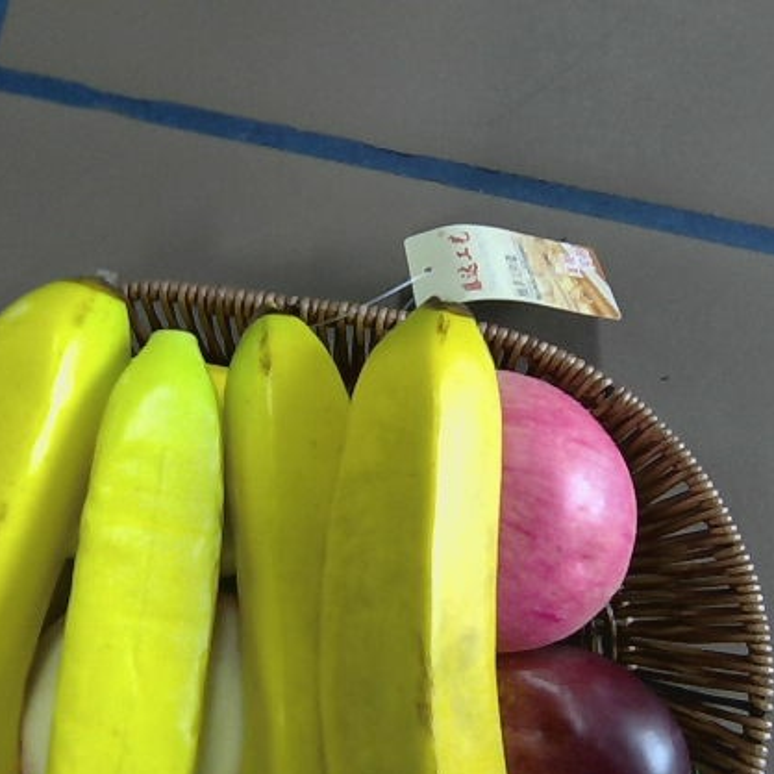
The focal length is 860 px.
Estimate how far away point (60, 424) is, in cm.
21.8
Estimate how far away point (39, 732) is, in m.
0.226
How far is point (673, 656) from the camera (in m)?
0.286
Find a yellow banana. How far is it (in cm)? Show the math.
Pixel: (145, 569)
Edges: (69, 604), (212, 622)
Apparent size = √((212 - 69)² + (622 - 604)²) = 144 px
Actual size ≈ 3.3 cm
Depth = focal length × actual size / apparent size = 860 × 3.3 / 144 = 19.7 cm
